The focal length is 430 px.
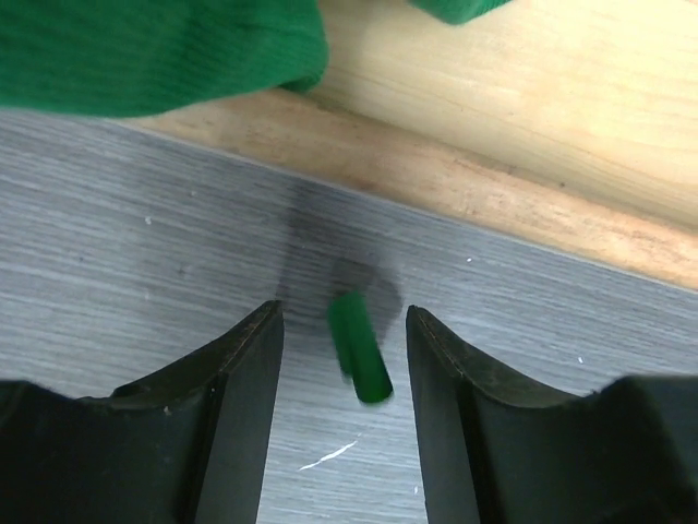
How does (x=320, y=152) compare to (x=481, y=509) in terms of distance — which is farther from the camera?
(x=320, y=152)

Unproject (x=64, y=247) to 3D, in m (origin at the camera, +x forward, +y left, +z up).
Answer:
(0.139, 0.093, 0.005)

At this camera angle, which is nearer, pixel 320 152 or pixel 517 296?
pixel 320 152

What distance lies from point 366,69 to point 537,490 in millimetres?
130

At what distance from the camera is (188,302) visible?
0.15m

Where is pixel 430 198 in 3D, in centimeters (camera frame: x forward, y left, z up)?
(10.3, -2.0, 1.6)

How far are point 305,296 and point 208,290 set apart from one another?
3.4 centimetres

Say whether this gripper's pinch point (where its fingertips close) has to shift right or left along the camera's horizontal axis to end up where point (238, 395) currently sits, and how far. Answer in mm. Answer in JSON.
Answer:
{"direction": "left", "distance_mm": 21}

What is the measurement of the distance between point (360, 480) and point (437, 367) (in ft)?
0.34

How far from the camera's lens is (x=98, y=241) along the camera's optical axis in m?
0.14

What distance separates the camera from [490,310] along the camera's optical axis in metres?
0.17

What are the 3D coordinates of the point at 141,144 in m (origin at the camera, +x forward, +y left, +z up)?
(0.137, 0.067, 0.038)

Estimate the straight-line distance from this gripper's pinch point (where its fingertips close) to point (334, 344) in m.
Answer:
0.02

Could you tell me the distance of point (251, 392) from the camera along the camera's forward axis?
0.10 meters

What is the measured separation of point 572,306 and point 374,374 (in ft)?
0.30

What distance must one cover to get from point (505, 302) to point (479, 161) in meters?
0.08

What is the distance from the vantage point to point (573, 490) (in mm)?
45

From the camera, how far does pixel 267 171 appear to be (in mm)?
145

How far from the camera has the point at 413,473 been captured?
0.18m

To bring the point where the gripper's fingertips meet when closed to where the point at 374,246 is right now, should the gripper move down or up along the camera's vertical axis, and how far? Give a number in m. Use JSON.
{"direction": "up", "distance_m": 0.023}

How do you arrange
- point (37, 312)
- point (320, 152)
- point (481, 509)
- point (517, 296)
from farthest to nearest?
point (517, 296)
point (37, 312)
point (320, 152)
point (481, 509)

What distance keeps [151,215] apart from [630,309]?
0.19 metres

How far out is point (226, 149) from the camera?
0.10 meters

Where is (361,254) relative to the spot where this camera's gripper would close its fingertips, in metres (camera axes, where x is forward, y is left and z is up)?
(0.006, -0.007, 0.020)

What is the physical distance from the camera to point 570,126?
0.511 feet

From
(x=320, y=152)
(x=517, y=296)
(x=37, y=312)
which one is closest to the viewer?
(x=320, y=152)

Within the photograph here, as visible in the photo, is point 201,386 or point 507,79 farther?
point 507,79
